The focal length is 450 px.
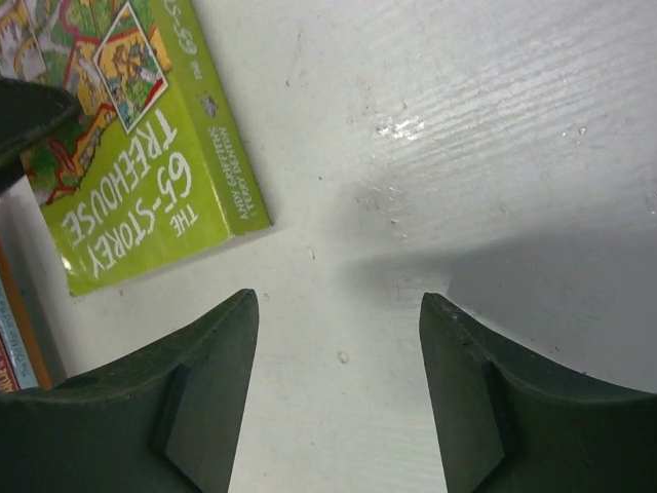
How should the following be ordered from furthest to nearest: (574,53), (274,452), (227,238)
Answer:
(274,452) > (227,238) > (574,53)

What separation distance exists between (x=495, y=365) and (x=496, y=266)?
67mm

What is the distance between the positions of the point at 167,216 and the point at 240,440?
136 mm

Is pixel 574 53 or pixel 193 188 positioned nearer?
pixel 574 53

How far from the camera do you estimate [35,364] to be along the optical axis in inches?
14.02

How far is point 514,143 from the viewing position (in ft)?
0.428

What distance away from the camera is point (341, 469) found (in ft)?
0.693

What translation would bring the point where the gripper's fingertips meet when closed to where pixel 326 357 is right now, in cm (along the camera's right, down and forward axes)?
(-0.4, 3.1, 4.9)

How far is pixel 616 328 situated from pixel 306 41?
14.1 cm

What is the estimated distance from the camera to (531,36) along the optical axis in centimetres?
12.1

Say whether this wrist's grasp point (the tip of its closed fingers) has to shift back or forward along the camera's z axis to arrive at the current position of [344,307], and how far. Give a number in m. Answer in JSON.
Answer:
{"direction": "forward", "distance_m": 0.036}

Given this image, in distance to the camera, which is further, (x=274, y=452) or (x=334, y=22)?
(x=274, y=452)

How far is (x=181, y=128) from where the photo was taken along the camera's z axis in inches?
7.26

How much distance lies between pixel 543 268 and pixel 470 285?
0.080ft

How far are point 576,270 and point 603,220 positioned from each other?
0.055ft

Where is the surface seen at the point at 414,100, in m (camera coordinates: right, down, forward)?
(0.028, -0.048, 0.146)

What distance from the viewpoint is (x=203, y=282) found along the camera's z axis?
0.238 m

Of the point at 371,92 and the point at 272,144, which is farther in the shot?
the point at 272,144

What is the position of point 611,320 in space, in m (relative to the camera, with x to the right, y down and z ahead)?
(0.083, 0.022, 0.126)

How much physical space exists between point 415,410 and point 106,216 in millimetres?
175

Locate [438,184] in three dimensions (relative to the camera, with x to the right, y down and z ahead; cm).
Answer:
(3.7, -2.1, 14.8)

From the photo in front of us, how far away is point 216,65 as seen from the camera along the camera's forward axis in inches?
7.61

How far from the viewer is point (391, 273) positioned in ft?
0.549

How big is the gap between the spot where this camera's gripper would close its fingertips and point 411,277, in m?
0.031

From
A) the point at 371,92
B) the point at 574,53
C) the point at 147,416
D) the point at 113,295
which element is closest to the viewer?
the point at 147,416

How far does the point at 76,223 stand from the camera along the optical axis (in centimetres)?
24.0

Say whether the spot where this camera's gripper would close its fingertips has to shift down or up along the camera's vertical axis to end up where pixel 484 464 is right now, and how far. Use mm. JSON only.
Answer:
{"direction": "down", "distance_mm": 22}
